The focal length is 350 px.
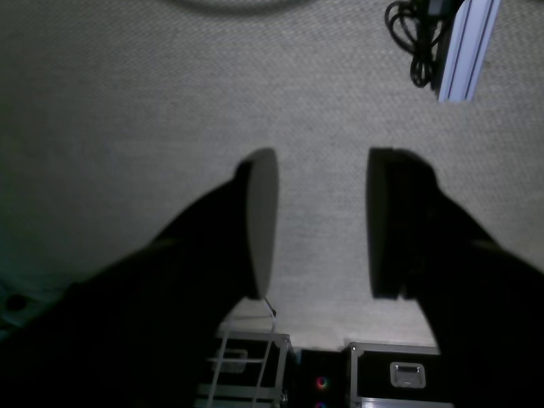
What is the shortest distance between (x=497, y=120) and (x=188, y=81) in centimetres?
52.1

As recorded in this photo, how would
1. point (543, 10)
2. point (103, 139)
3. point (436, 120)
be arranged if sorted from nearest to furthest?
point (543, 10) < point (436, 120) < point (103, 139)

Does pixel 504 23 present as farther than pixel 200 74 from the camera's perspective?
No

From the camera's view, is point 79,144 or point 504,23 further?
point 79,144

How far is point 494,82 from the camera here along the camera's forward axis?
1.579ft

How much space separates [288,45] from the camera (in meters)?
0.526

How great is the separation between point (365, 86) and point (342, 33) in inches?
3.53

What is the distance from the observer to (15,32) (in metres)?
0.626

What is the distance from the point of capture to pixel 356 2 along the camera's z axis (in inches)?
18.00

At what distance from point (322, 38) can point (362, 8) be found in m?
0.071

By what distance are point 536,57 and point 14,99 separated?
90.4 centimetres

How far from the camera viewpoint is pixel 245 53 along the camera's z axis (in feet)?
1.813

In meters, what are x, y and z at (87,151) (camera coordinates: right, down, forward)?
(-0.376, -0.110, 0.801)

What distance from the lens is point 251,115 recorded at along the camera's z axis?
2.078 ft

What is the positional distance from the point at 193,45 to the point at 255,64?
0.100 metres

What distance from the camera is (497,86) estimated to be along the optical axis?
1.590 feet

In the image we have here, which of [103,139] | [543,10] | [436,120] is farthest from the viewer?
[103,139]

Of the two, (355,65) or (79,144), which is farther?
(79,144)

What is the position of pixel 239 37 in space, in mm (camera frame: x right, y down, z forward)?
(-46, -251, 539)

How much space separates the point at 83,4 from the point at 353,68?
40.8 cm

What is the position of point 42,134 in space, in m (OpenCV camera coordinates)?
(-0.456, -0.141, 0.793)

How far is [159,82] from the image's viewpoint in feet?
2.070

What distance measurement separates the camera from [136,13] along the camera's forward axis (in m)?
0.550
